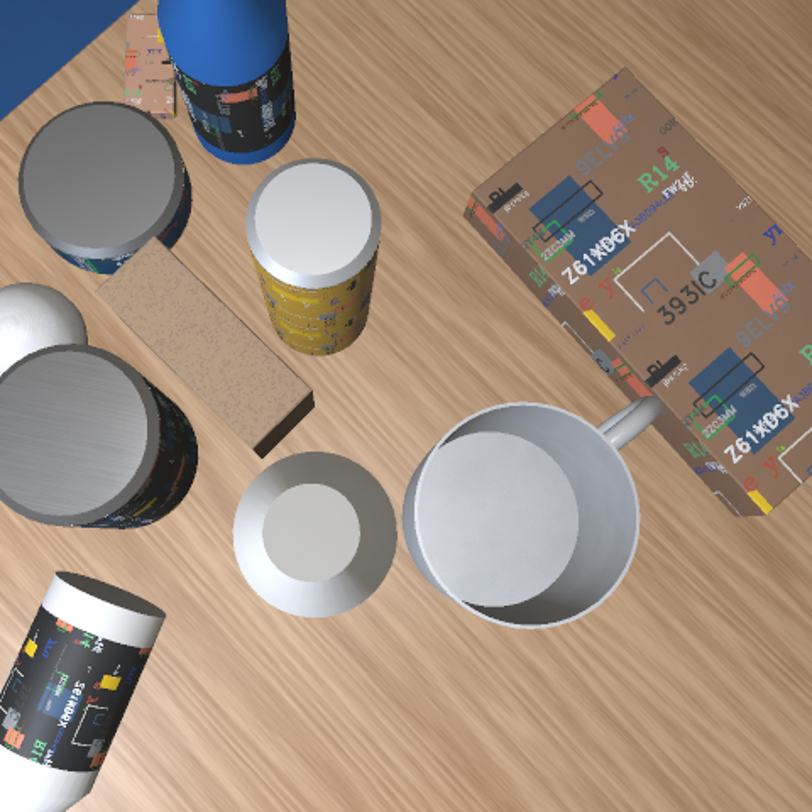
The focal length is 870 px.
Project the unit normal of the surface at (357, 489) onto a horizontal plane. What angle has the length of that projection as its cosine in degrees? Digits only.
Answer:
25
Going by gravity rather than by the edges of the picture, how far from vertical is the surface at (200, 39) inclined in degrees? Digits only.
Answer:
29
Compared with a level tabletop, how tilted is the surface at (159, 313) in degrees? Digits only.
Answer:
0
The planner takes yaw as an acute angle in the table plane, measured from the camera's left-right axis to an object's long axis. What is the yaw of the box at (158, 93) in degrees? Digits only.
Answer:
89
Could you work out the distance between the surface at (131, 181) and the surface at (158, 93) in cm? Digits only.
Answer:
6.8
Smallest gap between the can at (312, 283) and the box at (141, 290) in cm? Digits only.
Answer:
1.3
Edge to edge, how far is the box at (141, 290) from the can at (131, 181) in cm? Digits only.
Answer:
0.8
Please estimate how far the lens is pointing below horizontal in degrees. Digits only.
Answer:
80
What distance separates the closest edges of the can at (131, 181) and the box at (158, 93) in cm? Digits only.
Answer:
0.5
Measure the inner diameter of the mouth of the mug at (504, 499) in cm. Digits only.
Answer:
9.2
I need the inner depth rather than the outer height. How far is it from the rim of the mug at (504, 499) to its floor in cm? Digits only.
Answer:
8.3
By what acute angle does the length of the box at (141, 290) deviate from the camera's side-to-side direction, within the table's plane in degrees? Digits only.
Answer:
44
